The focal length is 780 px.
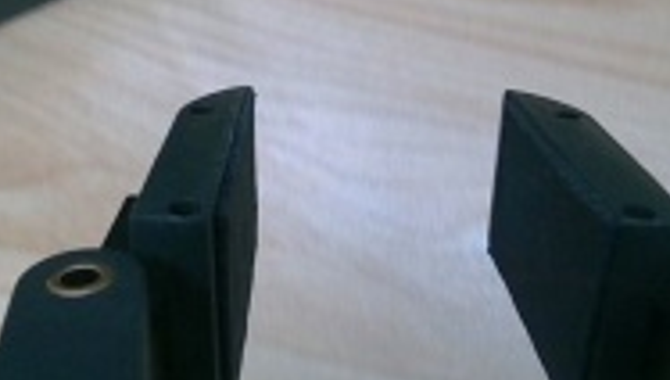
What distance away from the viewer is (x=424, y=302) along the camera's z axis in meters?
0.17

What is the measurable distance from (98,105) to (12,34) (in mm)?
39

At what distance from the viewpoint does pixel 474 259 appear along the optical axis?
17.5 centimetres

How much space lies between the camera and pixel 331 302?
0.17m

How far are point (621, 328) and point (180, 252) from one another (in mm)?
44

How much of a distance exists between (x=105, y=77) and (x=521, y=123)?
0.459 feet

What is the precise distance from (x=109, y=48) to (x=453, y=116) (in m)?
0.10

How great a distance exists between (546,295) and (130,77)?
145mm

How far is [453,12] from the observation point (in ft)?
0.67

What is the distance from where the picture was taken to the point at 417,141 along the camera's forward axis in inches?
7.44

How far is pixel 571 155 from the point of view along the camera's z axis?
0.09m

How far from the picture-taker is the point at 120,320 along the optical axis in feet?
0.21

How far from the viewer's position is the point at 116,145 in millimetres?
197

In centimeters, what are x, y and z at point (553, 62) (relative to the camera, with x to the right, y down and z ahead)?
(5.5, -3.2, 19.5)

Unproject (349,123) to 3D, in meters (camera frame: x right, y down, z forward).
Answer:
(0.004, -0.017, 0.193)

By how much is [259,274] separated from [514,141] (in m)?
0.09

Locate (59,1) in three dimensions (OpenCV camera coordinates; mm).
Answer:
(-80, -55, 220)

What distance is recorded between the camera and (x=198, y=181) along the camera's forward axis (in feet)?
0.27
